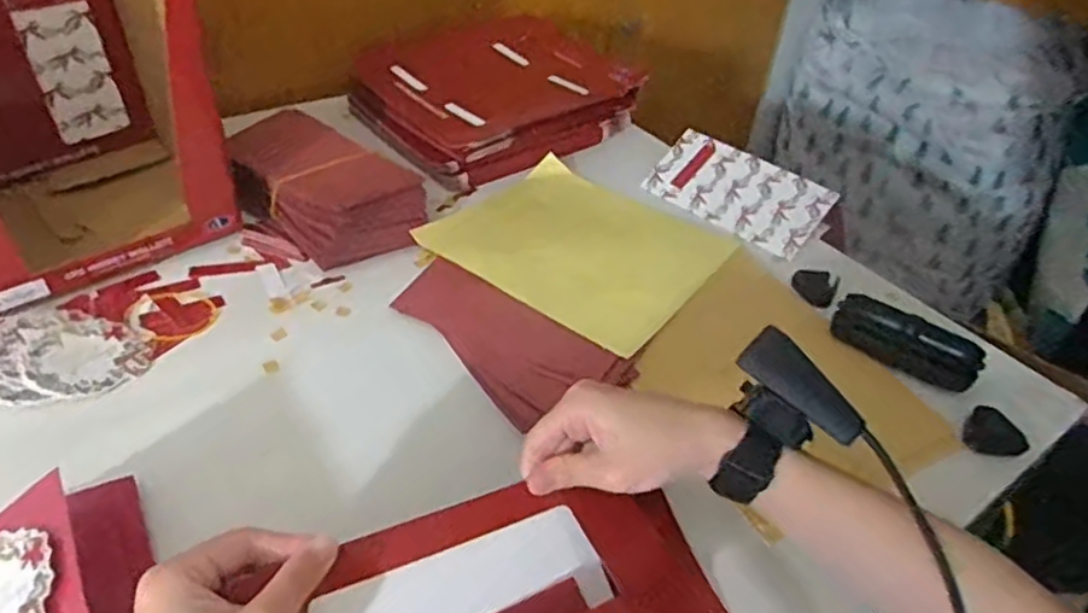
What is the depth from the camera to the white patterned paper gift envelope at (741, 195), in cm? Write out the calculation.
Edge pixels: (661, 158), (823, 234)
Real size across the view ≈ 17.7 cm
Size in the image = √((823 - 661)² + (234 - 158)²) = 179 px
Focal length ≈ 760 px
Distance = focal length × real size / size in the image = 760 × 17.7 / 179 = 75.2 cm
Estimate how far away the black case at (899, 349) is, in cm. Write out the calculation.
Edge pixels: (833, 312), (978, 376)
Real size across the view ≈ 12.8 cm
Size in the image = √((978 - 833)² + (376 - 312)²) = 158 px
Distance = focal length × real size / size in the image = 760 × 12.8 / 158 = 61.6 cm
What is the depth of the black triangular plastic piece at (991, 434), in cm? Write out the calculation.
Edge pixels: (961, 436), (1026, 437)
Real size across the view ≈ 4.7 cm
Size in the image = √((1026 - 961)² + (437 - 436)²) = 65 px
Distance = focal length × real size / size in the image = 760 × 4.7 / 65 = 55.0 cm
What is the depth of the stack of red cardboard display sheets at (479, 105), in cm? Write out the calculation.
Edge pixels: (380, 138), (642, 72)
Real size across the view ≈ 29.3 cm
Size in the image = √((642 - 380)² + (138 - 72)²) = 270 px
Distance = focal length × real size / size in the image = 760 × 29.3 / 270 = 82.5 cm
